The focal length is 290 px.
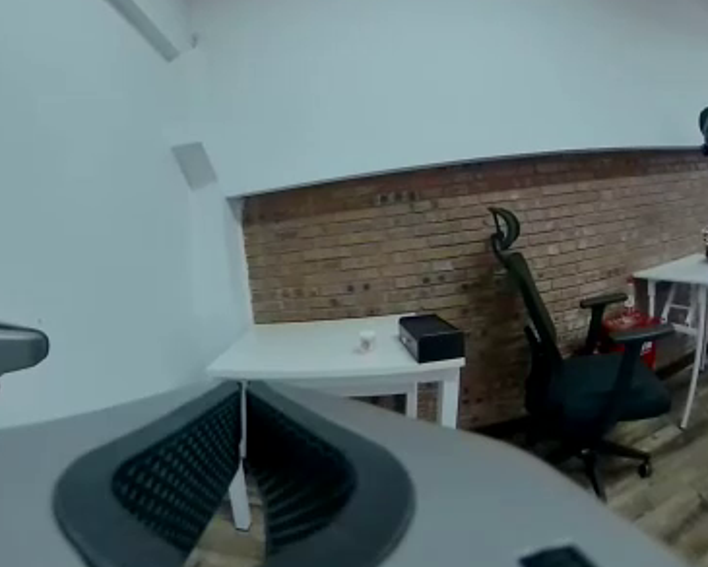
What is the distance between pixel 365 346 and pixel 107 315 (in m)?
0.80

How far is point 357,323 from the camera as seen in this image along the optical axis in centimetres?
139.3

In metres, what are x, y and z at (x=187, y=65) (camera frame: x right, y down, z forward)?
(-0.775, -1.120, 1.071)

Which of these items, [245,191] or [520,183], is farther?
[520,183]

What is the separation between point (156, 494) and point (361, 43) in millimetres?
1661

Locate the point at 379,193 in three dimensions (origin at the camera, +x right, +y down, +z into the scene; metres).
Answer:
(0.135, -0.432, 1.426)

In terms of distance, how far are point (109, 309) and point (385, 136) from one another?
1.28 m

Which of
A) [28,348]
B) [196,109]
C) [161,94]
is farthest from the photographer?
[196,109]

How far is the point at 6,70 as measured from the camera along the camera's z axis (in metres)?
0.24

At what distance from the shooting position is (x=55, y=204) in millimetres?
450

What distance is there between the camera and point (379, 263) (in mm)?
1462

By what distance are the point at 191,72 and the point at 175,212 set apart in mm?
784

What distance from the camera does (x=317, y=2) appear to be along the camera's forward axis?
1.14 m

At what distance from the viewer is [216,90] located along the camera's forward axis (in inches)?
45.38

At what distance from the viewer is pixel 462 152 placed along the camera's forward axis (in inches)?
50.99

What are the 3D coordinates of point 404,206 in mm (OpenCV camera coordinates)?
(253, -363, 1441)

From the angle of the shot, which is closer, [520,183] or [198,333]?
[198,333]

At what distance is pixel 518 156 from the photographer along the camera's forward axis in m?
1.34

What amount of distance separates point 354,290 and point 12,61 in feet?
5.03

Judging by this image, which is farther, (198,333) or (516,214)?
(516,214)

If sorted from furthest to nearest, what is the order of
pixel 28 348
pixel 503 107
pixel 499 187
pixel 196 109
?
pixel 499 187 > pixel 503 107 > pixel 196 109 > pixel 28 348

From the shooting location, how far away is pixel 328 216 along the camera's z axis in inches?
56.06

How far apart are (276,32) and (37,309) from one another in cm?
159.3
